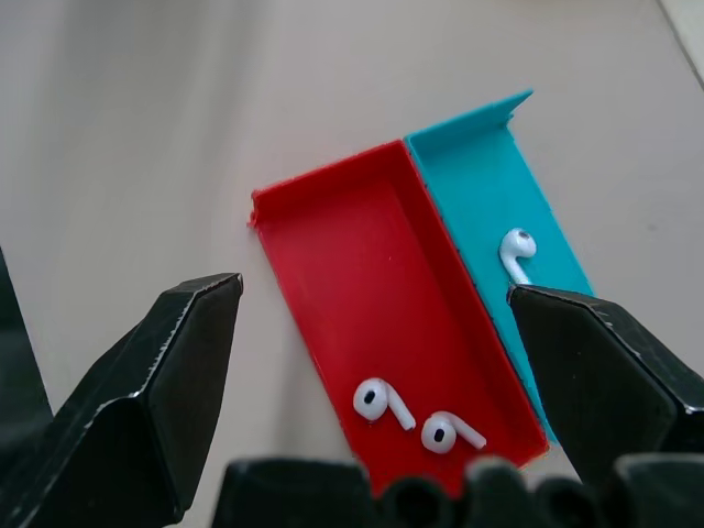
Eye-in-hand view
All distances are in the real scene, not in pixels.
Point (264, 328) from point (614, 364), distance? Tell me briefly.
About 14.7 cm, straight-line.

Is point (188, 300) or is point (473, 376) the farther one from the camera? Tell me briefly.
Point (473, 376) is deeper.

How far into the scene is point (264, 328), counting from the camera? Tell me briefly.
Its depth is about 19.0 cm.

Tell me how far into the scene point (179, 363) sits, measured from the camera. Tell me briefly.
Around 6.5 cm.

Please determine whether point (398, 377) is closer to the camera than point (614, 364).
No.

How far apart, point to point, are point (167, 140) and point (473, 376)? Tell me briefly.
Close to 18.0 cm.

